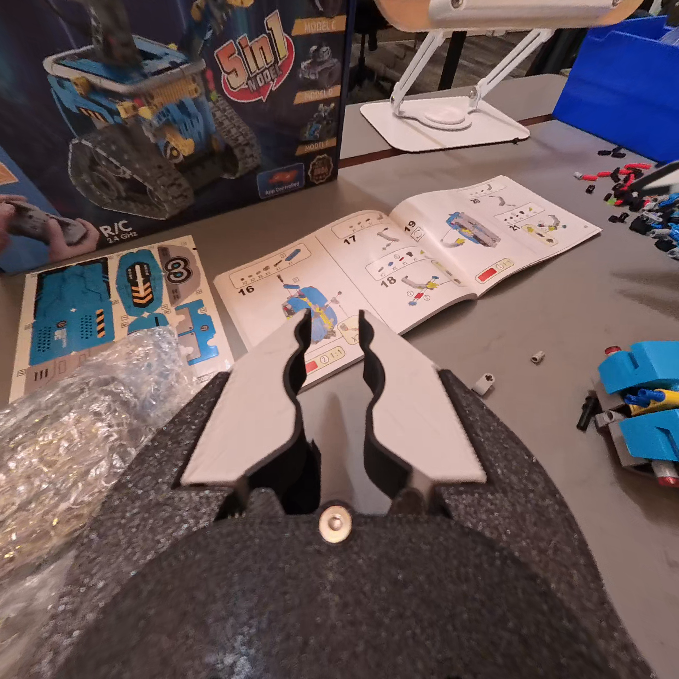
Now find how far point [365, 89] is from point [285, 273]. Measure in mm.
I get 2680 mm.
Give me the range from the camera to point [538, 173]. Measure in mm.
About 365 mm.
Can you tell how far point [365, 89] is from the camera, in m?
Maybe 2.167 m.
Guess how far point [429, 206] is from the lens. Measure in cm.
It's roughly 28.5 cm from the lens.
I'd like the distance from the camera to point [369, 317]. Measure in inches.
5.0 in.
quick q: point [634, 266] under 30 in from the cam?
Yes.
